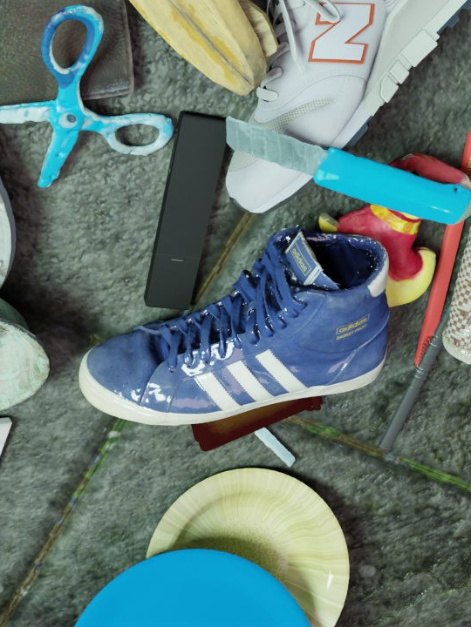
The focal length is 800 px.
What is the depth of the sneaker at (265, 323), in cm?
56.3
